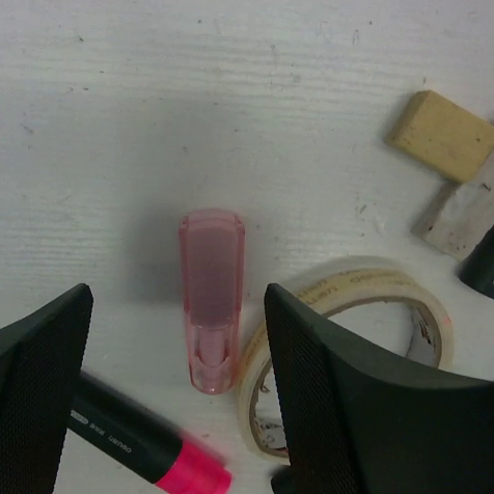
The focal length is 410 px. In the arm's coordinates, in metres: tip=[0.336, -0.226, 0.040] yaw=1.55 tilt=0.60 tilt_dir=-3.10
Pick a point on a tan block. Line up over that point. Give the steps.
Tan block: pixel (447, 134)
Where the gripper would land: (179, 285)
Gap right in the picture ≈ 0.100 m
Gap up in the picture ≈ 0.065 m
Picture right, in the arm's axes = (cos(yaw), sin(yaw)) = (cos(1.55), sin(1.55)) = (0.021, 1.000)
Picture up, in the arm's axes = (-sin(yaw), cos(yaw)) = (-1.000, 0.021)
Move = gap right · picture right + gap up · picture up = 0.100 · (0.021, 1.000) + 0.065 · (-1.000, 0.021) = (-0.063, 0.101) m
New position = tip + move = (0.336, -0.226) + (-0.063, 0.101) = (0.273, -0.125) m
Length of the move = √((-0.063)² + 0.101²) = 0.119 m
Lined up before the move (within 0.02 m)? 0.119 ≥ 0.02, so no
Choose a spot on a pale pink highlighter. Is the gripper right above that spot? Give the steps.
Pale pink highlighter: pixel (210, 297)
Where the gripper would land: (179, 285)
Gap right in the picture ≈ 0.013 m
Gap up in the picture ≈ -0.001 m
Picture right, in the arm's axes = (cos(yaw), sin(yaw)) = (cos(1.55), sin(1.55)) = (0.021, 1.000)
Picture up, in the arm's axes = (-sin(yaw), cos(yaw)) = (-1.000, 0.021)
Move = gap right · picture right + gap up · picture up = 0.013 · (0.021, 1.000) + (-0.001) · (-1.000, 0.021) = (0.001, 0.013) m
New position = tip + move = (0.336, -0.226) + (0.001, 0.013) = (0.337, -0.213) m
Length of the move = √(0.001² + 0.013²) = 0.013 m
Lined up (within 0.02 m)? 0.013 < 0.02, so yes
